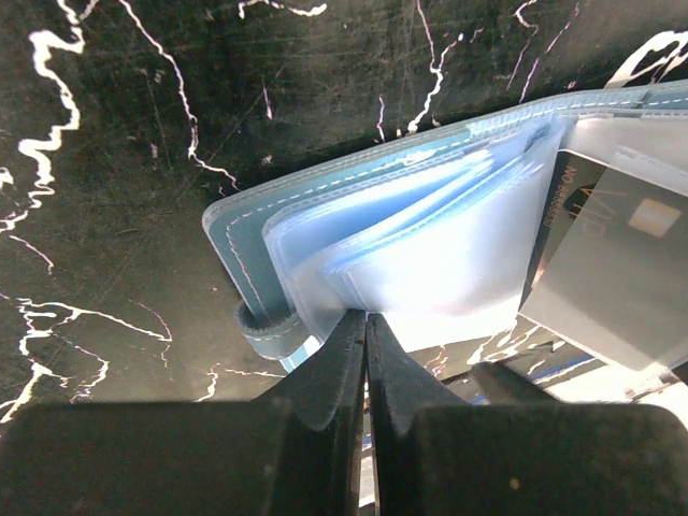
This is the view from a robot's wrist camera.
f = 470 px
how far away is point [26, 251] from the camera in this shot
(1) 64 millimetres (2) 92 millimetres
2
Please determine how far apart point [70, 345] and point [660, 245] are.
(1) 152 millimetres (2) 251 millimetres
1
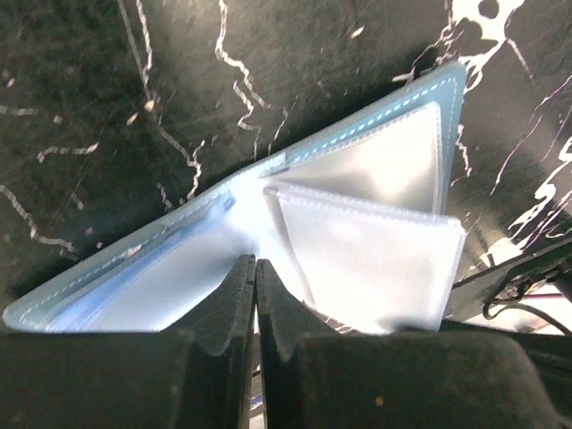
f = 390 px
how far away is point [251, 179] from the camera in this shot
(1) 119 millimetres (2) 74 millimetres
1
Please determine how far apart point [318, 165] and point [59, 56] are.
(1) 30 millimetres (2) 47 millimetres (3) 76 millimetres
3
